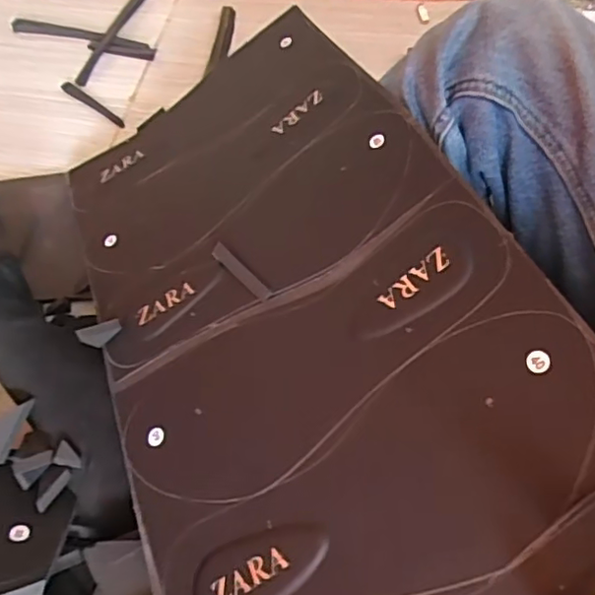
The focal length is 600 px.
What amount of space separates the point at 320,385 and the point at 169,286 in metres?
0.143

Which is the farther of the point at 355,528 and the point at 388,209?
the point at 388,209

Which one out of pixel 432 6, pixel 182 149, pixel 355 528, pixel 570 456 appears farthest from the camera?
pixel 432 6

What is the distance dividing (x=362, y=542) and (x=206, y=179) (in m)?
0.288

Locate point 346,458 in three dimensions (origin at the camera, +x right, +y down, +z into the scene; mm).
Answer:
(25, 82, 316)

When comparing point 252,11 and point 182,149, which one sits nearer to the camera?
point 182,149

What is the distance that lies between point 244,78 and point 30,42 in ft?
1.105

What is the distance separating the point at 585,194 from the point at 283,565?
0.890 feet

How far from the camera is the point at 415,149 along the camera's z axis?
1.184 feet

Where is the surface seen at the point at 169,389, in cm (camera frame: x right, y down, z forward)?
(-7.9, 5.6, 38.5)

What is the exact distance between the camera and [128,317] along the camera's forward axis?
42.8 centimetres

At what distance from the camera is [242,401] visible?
360 millimetres

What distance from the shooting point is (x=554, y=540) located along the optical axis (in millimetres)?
252

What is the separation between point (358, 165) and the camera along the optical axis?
386 millimetres

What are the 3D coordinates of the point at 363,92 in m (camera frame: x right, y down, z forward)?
(0.047, -0.145, 0.410)

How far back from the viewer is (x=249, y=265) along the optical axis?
39.3cm

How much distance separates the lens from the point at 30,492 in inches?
15.64

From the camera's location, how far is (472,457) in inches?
11.15

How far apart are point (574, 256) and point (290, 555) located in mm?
245

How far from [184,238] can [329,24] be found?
371mm

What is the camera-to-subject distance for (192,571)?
1.101 ft

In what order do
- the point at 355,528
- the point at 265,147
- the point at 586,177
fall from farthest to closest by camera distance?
1. the point at 265,147
2. the point at 586,177
3. the point at 355,528

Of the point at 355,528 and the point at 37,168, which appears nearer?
the point at 355,528
